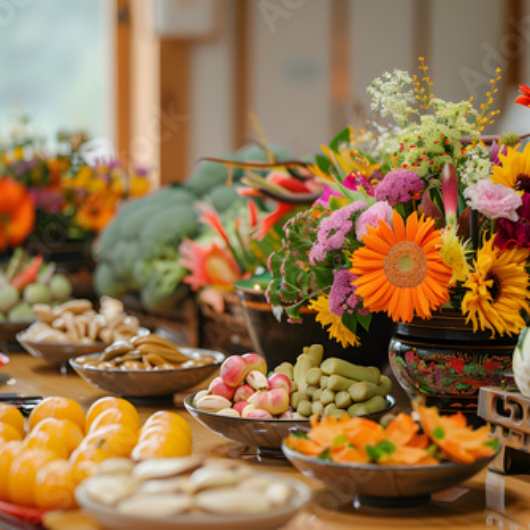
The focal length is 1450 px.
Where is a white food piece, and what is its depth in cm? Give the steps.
Pixel: (156, 505)
Edges: (116, 506), (192, 503)
Size in pixels = sqrt((192 - 116)**2 + (506 - 503)**2) = 76 px
Physical size ~ 5.8 cm
Depth = focal length * physical size / size in pixels = 1450 * 5.8 / 76 = 110.7 cm
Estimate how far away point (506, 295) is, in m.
1.432
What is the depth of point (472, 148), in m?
1.504
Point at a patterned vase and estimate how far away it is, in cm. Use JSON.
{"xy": [454, 357], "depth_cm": 145.7}
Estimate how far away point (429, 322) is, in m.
1.464
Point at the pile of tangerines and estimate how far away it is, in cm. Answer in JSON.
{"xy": [56, 448], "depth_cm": 133.6}
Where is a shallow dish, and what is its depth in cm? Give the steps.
Pixel: (386, 478)
Edges: (288, 459), (483, 468)
Size in pixels = sqrt((483 - 288)**2 + (468 - 459)**2) = 195 px
Physical size ~ 16.9 cm
Depth = focal length * physical size / size in pixels = 1450 * 16.9 / 195 = 125.7 cm
